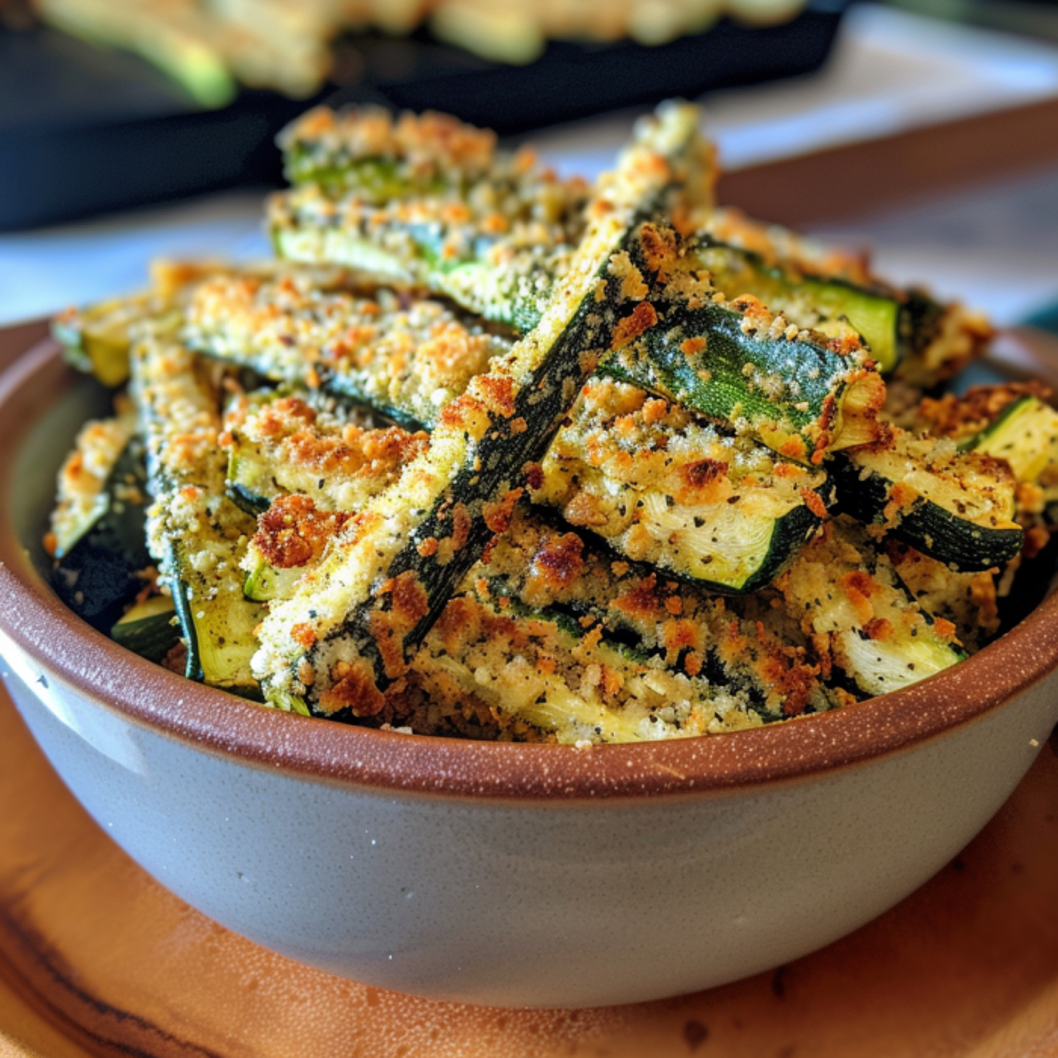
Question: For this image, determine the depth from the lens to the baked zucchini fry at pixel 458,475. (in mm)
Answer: It's roughly 218 mm from the lens.

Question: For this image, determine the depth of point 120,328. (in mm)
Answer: It's roughly 291 mm from the lens.

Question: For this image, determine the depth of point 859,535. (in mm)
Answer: It's roughly 236 mm from the lens.

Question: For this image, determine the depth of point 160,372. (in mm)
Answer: It's roughly 266 mm from the lens.

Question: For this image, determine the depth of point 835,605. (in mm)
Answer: It's roughly 225 mm from the lens.

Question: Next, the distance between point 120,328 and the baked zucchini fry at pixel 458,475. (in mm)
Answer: It's about 102 mm.

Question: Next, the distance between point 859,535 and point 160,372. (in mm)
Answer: Roughly 117 mm in a straight line.

